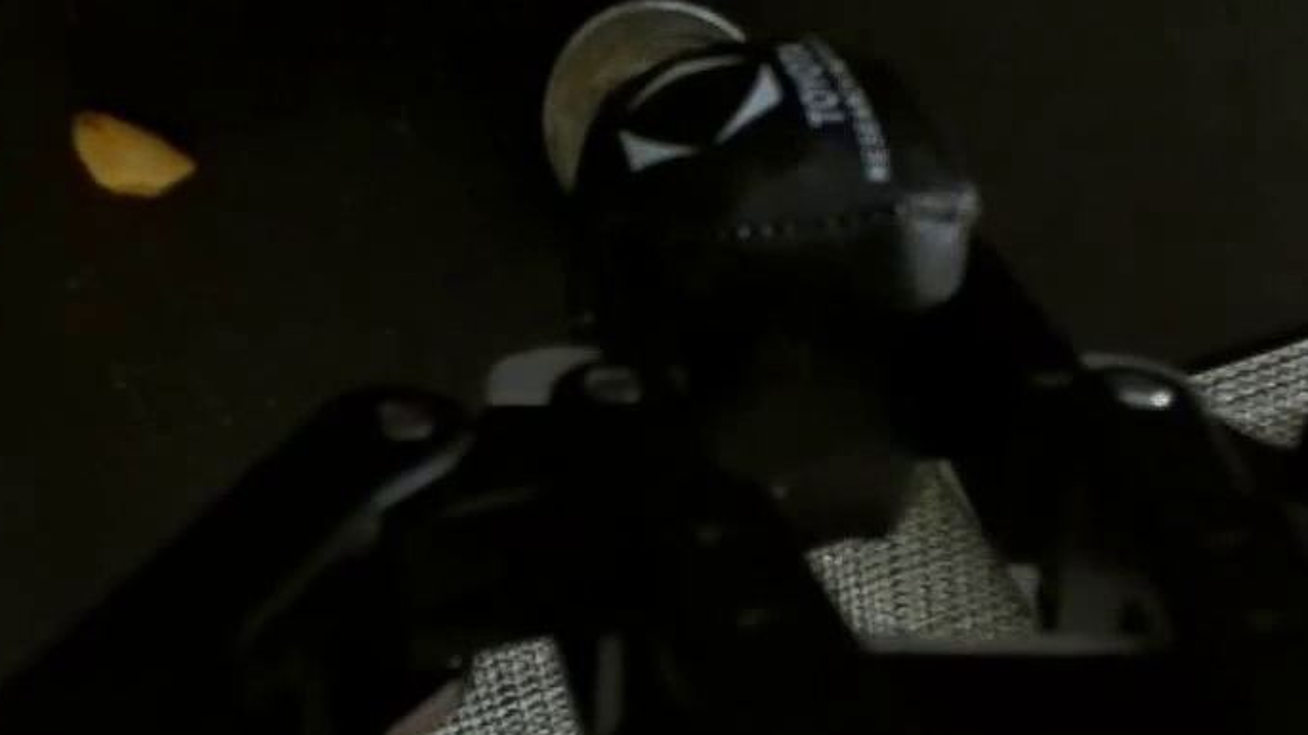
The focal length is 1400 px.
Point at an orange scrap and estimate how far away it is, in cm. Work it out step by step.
Pixel: (134, 155)
Opposite edges: (70, 137), (181, 184)
Size in the image = √((181 - 70)² + (184 - 137)²) = 121 px
True size ≈ 1.5 cm
Distance = focal length × true size / size in the image = 1400 × 1.5 / 121 = 17.4 cm
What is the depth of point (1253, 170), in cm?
23.0
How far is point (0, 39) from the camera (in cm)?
18.0
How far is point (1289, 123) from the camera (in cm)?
22.8
